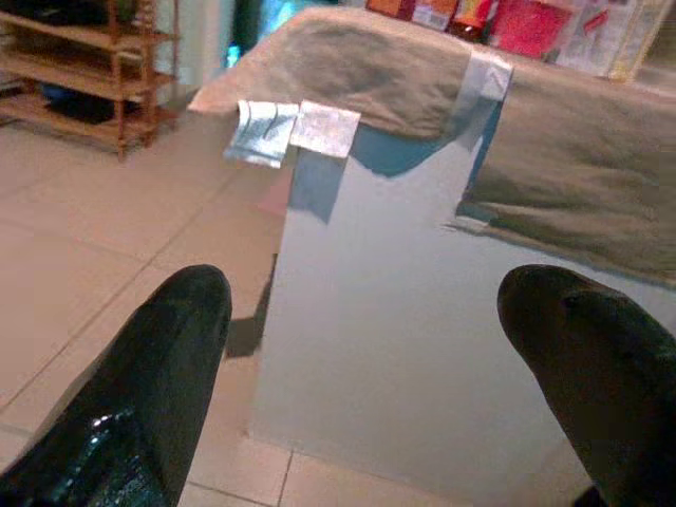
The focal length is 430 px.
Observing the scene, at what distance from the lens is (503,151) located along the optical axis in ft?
1.412

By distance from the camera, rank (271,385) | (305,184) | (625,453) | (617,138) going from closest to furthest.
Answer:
(625,453) → (617,138) → (305,184) → (271,385)

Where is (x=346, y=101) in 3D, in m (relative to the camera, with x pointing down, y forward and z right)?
(-0.149, 0.433, 0.009)

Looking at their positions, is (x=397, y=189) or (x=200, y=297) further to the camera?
(x=397, y=189)

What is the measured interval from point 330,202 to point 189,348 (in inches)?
17.84

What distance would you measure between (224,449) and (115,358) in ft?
2.744

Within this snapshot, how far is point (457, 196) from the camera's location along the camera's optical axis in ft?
1.588

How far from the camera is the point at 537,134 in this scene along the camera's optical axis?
41.8 cm

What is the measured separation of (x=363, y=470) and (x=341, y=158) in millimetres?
636

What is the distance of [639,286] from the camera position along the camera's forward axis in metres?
0.499

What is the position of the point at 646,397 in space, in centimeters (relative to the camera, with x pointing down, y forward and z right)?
(2.1, 6.1, 4.5)

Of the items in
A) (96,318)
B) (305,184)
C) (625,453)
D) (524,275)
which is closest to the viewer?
(625,453)

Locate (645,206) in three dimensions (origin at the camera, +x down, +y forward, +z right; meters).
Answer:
(-0.044, 0.438, 0.318)

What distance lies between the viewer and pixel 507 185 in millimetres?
451

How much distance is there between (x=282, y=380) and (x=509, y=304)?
682 mm

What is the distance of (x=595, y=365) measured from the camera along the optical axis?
72 mm

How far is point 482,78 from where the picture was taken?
407mm

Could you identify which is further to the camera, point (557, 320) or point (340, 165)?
point (340, 165)

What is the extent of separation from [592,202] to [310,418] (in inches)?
23.07

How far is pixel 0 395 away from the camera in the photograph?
782 millimetres

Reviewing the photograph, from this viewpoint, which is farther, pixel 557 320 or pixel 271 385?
pixel 271 385

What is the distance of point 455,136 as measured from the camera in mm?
451

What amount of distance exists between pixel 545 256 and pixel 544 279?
0.462m
